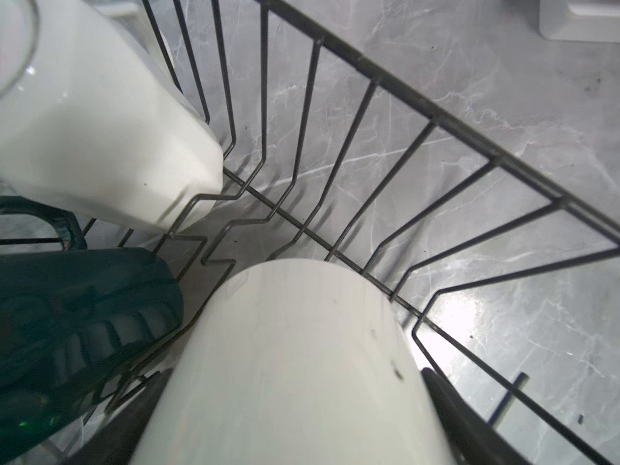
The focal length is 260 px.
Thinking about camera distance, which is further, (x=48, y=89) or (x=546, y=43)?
(x=546, y=43)

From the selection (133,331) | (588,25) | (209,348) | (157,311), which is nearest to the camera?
(209,348)

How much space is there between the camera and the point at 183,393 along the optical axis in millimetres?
60

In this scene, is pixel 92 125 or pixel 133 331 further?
pixel 133 331

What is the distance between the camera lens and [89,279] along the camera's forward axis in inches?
4.66

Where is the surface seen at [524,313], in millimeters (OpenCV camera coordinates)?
(162, 58, 203)

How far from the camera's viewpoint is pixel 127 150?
0.321 feet

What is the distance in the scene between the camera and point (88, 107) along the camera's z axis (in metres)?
0.082

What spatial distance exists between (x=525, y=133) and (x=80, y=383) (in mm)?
310

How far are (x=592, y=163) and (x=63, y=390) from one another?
1.136 feet

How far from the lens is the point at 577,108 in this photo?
0.691 ft

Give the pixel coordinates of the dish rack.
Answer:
[434, 119]

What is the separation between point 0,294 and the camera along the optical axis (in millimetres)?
87

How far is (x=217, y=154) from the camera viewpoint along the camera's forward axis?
16.7 centimetres

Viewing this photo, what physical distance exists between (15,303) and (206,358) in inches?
3.26

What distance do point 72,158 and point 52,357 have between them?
0.223ft

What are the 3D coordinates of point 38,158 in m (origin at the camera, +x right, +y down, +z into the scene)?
(-0.088, -0.023, 0.081)

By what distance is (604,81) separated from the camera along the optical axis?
211 mm
